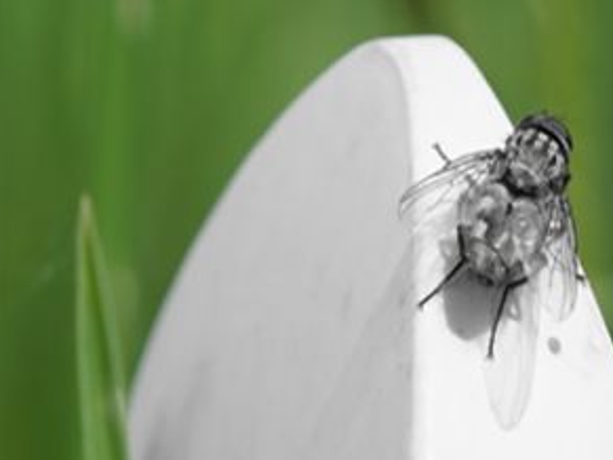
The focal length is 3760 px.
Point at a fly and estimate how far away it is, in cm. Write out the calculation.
Location: (506, 243)
Edges: (515, 425), (519, 123)
Size in pixels = √((519 − 515)² + (425 − 123)²) = 302 px
True size ≈ 1.2 cm
Depth = focal length × true size ÷ size in pixels = 3760 × 1.2 ÷ 302 = 14.9 cm
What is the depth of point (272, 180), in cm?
16.0
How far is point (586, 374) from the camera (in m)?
0.145
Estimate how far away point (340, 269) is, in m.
0.151
